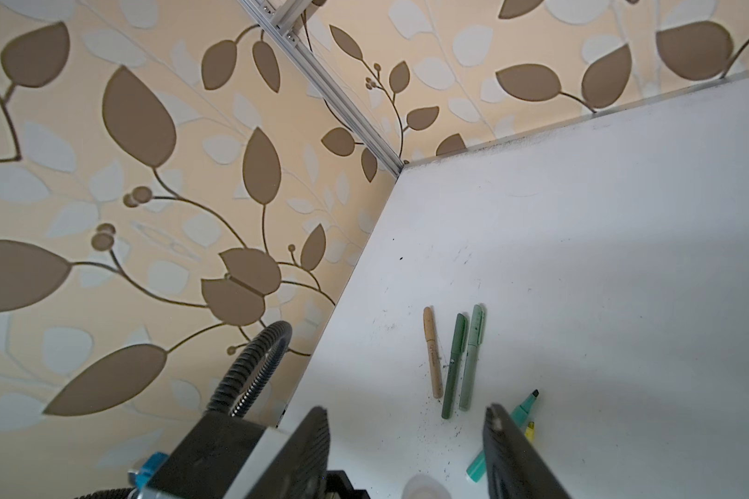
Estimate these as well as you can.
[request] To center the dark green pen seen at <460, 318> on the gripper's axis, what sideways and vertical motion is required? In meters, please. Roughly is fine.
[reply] Right by 0.09 meters, down by 0.22 meters
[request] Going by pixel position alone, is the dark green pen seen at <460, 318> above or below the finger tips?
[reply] Above
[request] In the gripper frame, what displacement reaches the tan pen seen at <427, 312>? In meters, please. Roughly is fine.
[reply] Right by 0.04 meters, down by 0.24 meters, forward by 0.36 meters
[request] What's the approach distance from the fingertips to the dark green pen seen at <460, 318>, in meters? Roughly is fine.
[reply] 0.31 meters
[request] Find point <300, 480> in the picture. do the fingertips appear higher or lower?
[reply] Higher
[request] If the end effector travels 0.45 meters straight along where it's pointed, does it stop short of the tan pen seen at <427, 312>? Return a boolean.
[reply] False
